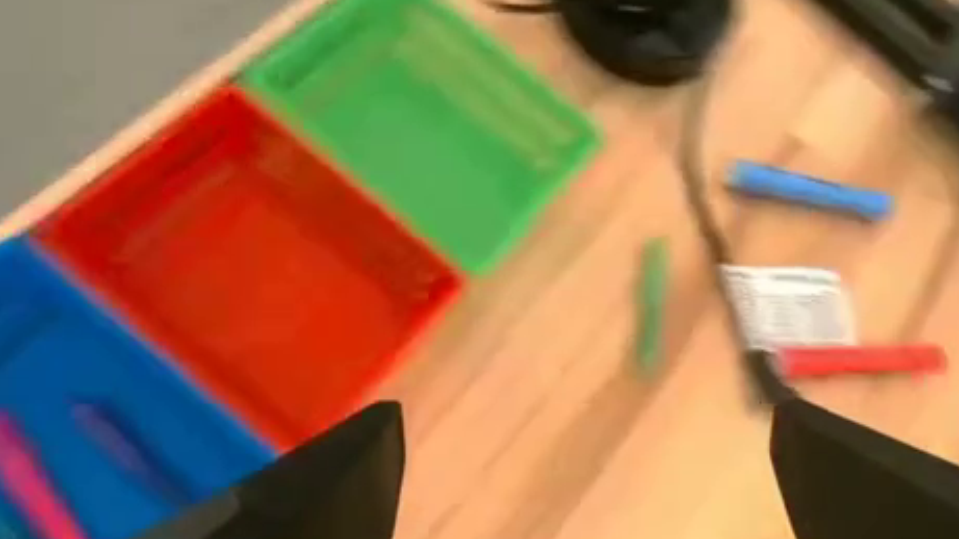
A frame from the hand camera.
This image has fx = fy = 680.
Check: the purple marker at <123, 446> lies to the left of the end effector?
Yes.
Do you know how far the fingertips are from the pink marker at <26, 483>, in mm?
301 mm.
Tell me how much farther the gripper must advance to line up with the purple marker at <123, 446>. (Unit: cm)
17.2 cm.
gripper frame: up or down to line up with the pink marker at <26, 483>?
Down.
